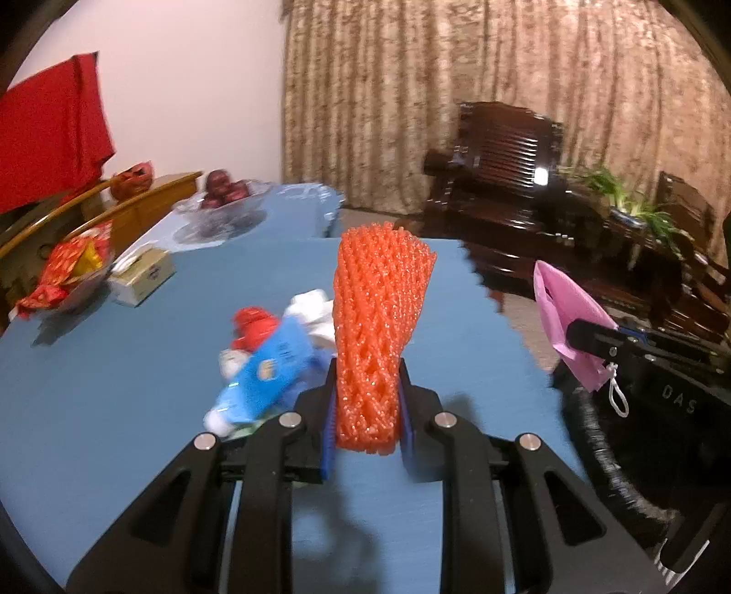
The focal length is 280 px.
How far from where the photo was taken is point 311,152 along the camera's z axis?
2.176m

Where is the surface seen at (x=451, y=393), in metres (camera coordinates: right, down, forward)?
(0.085, 0.096, 0.269)

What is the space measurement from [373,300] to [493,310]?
31.9 cm

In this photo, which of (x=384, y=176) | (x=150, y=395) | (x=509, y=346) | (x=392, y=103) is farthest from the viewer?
(x=384, y=176)

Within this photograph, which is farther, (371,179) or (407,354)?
(371,179)

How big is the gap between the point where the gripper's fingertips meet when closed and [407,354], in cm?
19.0

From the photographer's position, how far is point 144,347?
29.6 cm

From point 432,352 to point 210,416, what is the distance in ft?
0.805

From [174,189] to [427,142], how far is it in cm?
172.0

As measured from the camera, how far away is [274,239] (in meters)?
0.560

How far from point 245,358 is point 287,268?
0.748ft

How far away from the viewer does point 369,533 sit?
157mm

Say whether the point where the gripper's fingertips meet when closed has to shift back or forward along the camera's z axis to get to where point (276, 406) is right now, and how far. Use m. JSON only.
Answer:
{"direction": "forward", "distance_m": 0.076}

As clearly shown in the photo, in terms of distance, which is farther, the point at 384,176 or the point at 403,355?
the point at 384,176

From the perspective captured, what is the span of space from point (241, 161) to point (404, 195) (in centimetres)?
133.9

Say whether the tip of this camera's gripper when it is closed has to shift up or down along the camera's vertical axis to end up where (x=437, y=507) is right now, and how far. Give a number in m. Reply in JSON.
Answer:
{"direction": "down", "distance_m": 0.130}

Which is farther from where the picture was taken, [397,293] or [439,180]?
[439,180]

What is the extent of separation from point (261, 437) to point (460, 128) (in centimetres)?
191.2

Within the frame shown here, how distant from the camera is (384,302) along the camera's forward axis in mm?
124

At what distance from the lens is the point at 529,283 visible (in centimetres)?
123.0

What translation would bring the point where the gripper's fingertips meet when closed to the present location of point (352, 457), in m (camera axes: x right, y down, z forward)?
(-0.013, 0.099, 0.082)

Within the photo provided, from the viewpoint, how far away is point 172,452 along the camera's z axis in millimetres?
191

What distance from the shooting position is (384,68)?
1.591 meters

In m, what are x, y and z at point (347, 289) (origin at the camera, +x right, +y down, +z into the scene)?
(-0.009, -0.005, 0.132)

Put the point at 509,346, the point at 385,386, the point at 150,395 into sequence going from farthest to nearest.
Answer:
the point at 509,346, the point at 150,395, the point at 385,386

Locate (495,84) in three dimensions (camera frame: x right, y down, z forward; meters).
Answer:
(0.856, -1.444, 1.318)

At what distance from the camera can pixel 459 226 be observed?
125.8 centimetres
